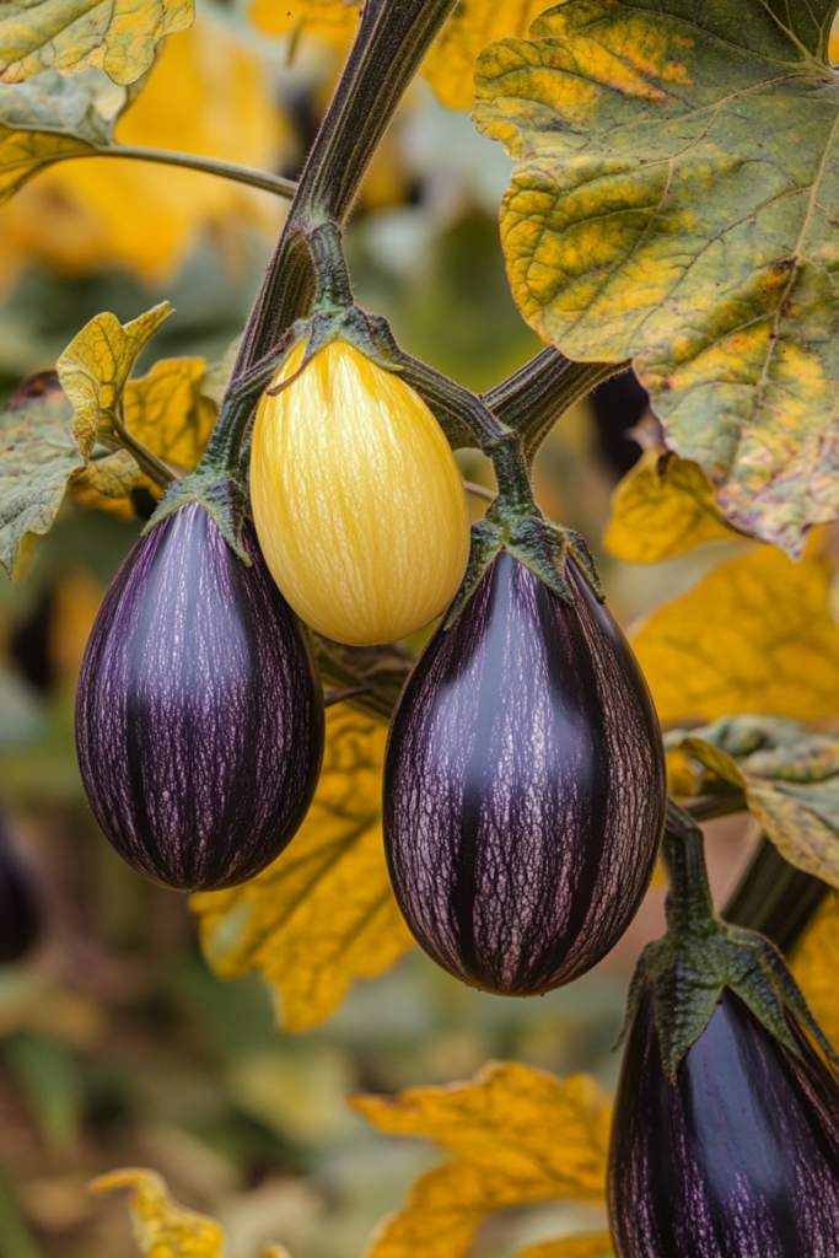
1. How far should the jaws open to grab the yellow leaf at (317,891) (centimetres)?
8 cm
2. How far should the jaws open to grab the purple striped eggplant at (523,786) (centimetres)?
7 cm
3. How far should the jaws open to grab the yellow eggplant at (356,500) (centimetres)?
5 cm
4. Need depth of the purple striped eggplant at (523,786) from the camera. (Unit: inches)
20 in
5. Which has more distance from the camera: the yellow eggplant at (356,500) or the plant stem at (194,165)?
the plant stem
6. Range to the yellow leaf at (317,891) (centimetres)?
75 cm
